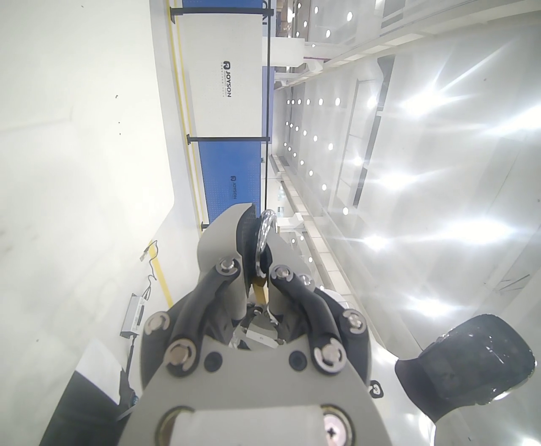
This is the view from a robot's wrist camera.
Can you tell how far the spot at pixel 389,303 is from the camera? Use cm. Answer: 486.6 cm
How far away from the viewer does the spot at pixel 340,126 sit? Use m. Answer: 6.531 m
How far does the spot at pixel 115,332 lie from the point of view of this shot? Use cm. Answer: 124.8 cm
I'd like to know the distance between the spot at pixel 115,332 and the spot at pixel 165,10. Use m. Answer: 3.124 m
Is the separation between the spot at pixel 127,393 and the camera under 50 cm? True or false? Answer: false
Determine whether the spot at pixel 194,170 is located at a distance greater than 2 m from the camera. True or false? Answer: true
